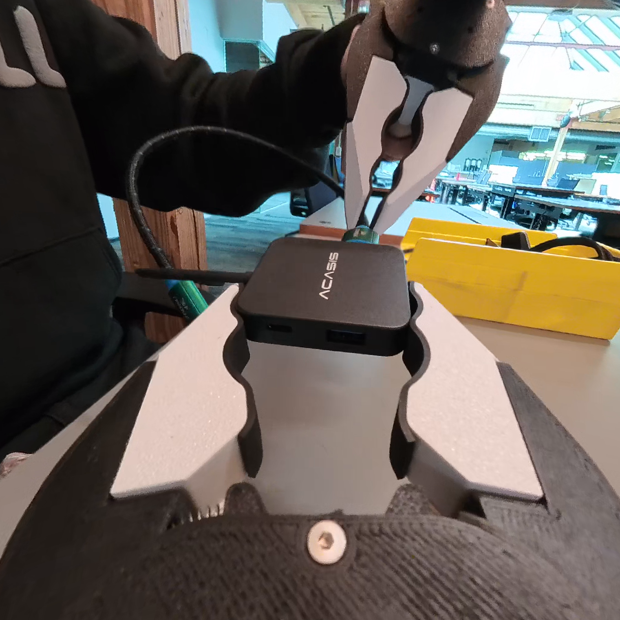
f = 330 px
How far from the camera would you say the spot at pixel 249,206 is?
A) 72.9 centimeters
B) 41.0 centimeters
B) 41.0 centimeters
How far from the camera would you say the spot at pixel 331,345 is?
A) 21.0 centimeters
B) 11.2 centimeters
B) 11.2 centimeters
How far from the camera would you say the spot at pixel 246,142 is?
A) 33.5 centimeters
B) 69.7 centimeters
A) 33.5 centimeters
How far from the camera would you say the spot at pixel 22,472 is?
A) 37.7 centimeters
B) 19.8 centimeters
B) 19.8 centimeters
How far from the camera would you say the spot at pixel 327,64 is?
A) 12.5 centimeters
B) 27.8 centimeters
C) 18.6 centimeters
B) 27.8 centimeters
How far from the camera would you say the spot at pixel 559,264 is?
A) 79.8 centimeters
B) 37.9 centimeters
B) 37.9 centimeters
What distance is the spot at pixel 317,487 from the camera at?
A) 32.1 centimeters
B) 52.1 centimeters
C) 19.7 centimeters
C) 19.7 centimeters
